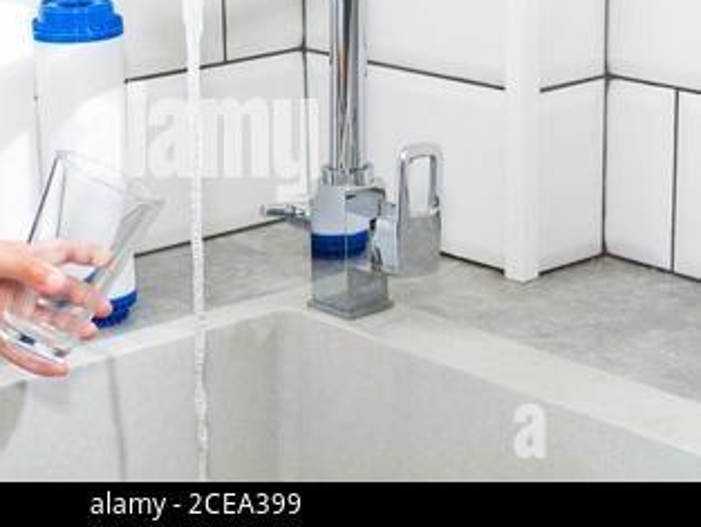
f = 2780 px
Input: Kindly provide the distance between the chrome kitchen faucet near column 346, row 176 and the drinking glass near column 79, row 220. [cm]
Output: I get 25.5cm.
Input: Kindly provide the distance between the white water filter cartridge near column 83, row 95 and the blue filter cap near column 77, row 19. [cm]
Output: I get 5.7cm.
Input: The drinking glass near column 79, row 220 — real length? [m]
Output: I make the drinking glass near column 79, row 220 about 0.139m.
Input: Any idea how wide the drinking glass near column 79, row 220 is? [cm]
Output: Around 6.9cm across.
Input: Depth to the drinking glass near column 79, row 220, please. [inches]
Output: Estimated at 76.8in.
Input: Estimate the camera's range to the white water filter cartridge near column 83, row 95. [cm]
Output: Maybe 208.0cm.
